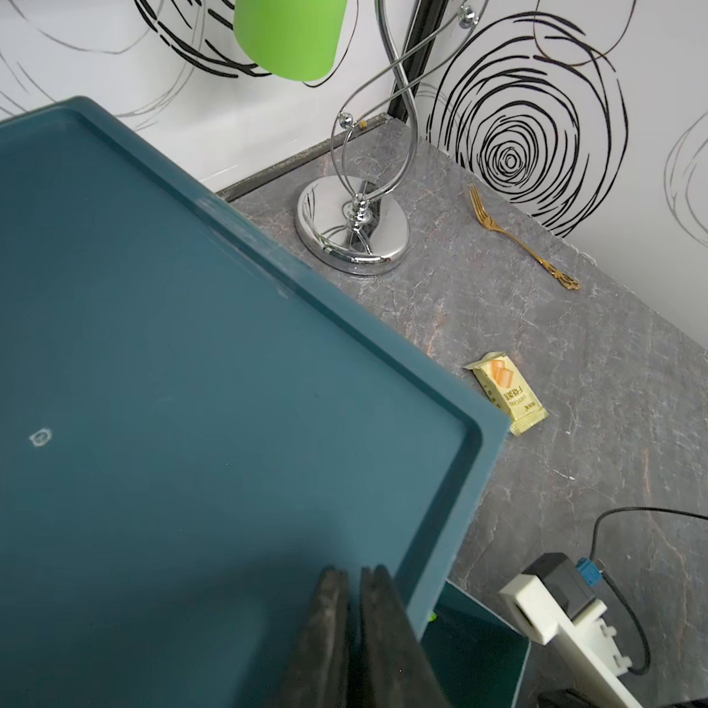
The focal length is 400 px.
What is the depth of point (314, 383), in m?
0.125
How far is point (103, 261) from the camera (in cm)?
13.2
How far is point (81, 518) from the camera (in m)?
0.096
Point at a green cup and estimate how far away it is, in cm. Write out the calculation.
Pixel: (287, 33)
Edges: (237, 40), (338, 40)
Size in pixels = 338 - 237 = 101 px
Physical size ~ 7.8 cm
Distance = focal length * physical size / size in pixels = 400 * 7.8 / 101 = 30.9 cm
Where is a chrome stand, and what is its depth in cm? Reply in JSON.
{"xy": [350, 217], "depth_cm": 48.4}
